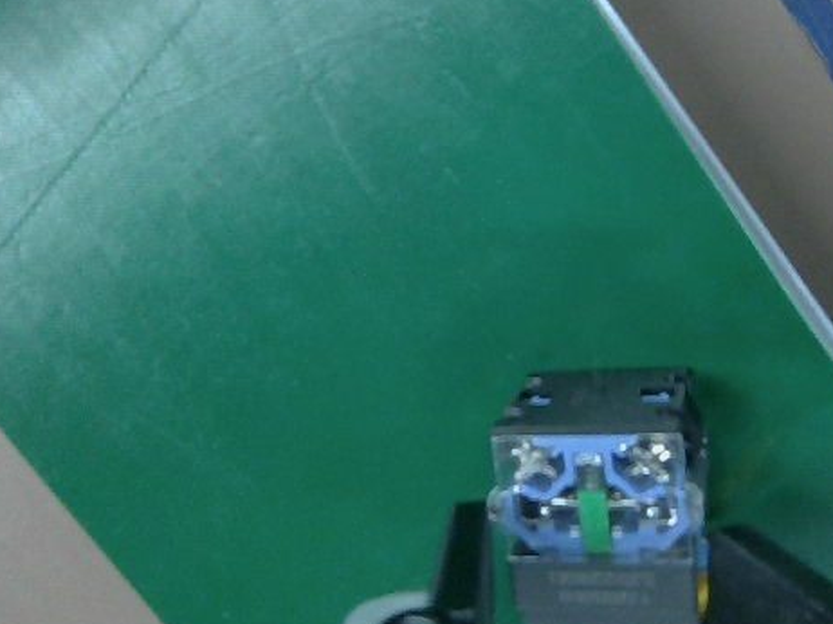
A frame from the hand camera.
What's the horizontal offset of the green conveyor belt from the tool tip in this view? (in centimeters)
5.3cm to the left, more or less.
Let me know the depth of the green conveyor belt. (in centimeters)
Approximately 15.8cm.
